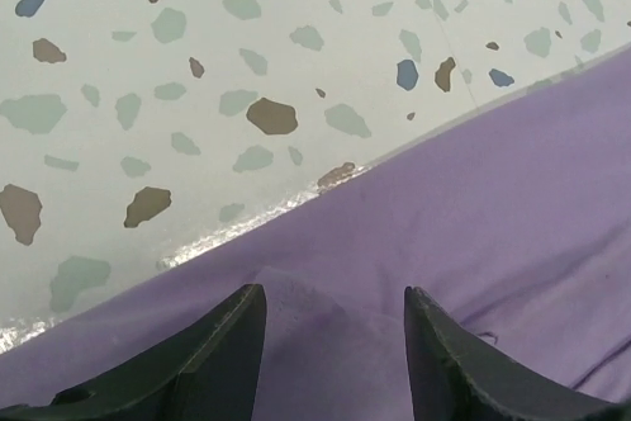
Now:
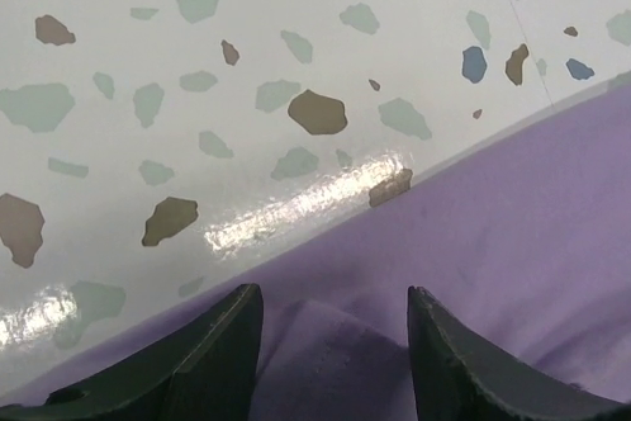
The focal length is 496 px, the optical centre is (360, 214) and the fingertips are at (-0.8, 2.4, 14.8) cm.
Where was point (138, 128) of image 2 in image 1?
[120, 130]
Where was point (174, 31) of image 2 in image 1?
[149, 50]
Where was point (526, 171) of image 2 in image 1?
[454, 164]
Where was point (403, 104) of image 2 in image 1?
[346, 109]
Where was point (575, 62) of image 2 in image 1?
[497, 72]
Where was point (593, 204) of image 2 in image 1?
[514, 192]
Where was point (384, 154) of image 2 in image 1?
[330, 150]
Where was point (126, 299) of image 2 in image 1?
[111, 271]
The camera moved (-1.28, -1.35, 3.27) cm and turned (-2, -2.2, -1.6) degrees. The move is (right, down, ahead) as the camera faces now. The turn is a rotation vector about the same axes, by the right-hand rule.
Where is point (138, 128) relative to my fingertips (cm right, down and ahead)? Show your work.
Same point in image 1: (120, 130)
Lens distortion: small
Without the rotation = (120, 130) rotated by (2, 2.2, 1.6) degrees = (144, 107)
Disparity in y = 107 − 128 = -21 px
Pixels from centre = 107 − 214 = -107 px
Depth = (focal length × move down − pixels from centre × move ahead) ÷ disparity = (496 × (-1.35) − (-107) × 3.27) ÷ (-21) = (-669.6 − (-349.89)) ÷ (-21) = -319.71 ÷ (-21) = 15.2 cm
Right of the camera = (x − centre x) × depth ÷ focal length = (138 − 360) × 15.2 ÷ 496 = -6.8 cm
Down from the camera = (y − centre y) × depth ÷ focal length = (128 − 214) × 15.2 ÷ 496 = -2.6 cm
From the fingertips = (right, down, depth) − fingertips = (-6.8, -2.6, 15.2) − (-0.8, 2.4, 14.8) = (-6.0, -5.0, 0.4) cm
Between the fingers? no
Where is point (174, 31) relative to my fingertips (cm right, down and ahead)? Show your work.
Same point in image 1: (149, 50)
Lens distortion: small
Without the rotation = (149, 50) rotated by (2, 2.2, 1.6) degrees = (174, 28)
Disparity in y = 28 − 31 = -3 px, too small to triangulate
Estimated depth ≈ 15.9 cm
Right of the camera = (x − centre x) × depth ÷ focal length = (174 − 360) × 15.9 ÷ 496 = -6.0 cm
Down from the camera = (y − centre y) × depth ÷ focal length = (31 − 214) × 15.9 ÷ 496 = -5.9 cm
From the fingertips = (right, down, depth) − fingertips = (-6.0, -5.9, 15.9) − (-0.8, 2.4, 14.8) = (-5.2, -8.3, 1.1) cm
Between the fingers? no
